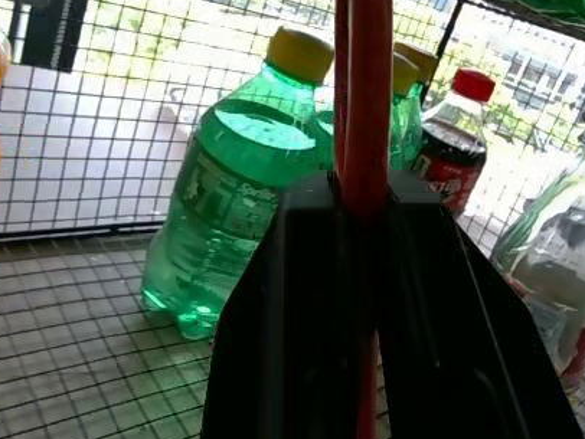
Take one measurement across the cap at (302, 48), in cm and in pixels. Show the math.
Actual size ≈ 1.9 cm
Edge pixels: (290, 73), (310, 34)
Size in the image = √((310 − 290)² + (73 − 34)²) = 44 px
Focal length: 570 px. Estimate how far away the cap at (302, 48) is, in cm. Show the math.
Depth = focal length × actual size ÷ size in the image = 570 × 1.9 ÷ 44 = 24.6 cm
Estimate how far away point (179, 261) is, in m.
0.280
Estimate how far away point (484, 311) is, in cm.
6.4
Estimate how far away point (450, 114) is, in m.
0.391
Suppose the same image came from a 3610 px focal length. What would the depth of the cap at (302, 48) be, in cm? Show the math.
Depth = focal length × actual size ÷ size in the image = 3610 × 1.9 ÷ 44 = 155.9 cm
